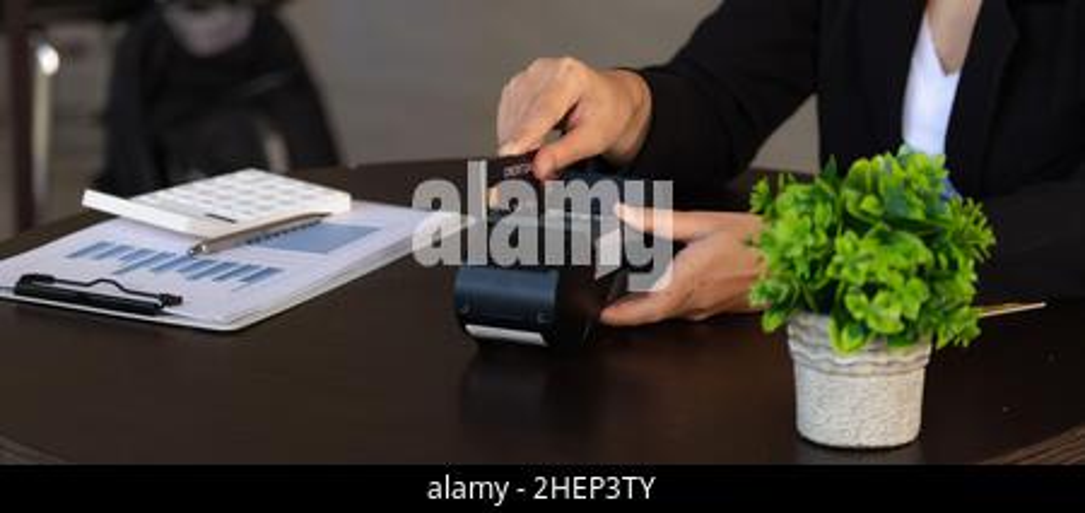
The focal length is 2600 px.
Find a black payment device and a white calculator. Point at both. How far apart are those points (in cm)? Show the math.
Black payment device: at (538, 282), depth: about 156.2 cm
White calculator: at (225, 203), depth: about 188.1 cm
Difference in the image plane: about 23.4 cm
Depth difference = 188.1 - 156.2 = 31.9 cm
Total distance = sqrt(difference in the image plane^2 + depth difference^2) = sqrt(23.4^2 + 31.9^2) = 39.6 cm
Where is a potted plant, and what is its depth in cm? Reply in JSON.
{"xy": [869, 290], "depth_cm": 136.9}
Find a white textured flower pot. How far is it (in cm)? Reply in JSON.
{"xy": [854, 388], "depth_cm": 140.6}
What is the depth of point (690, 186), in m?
2.034
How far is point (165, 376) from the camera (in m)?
1.568
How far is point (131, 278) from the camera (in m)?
1.733
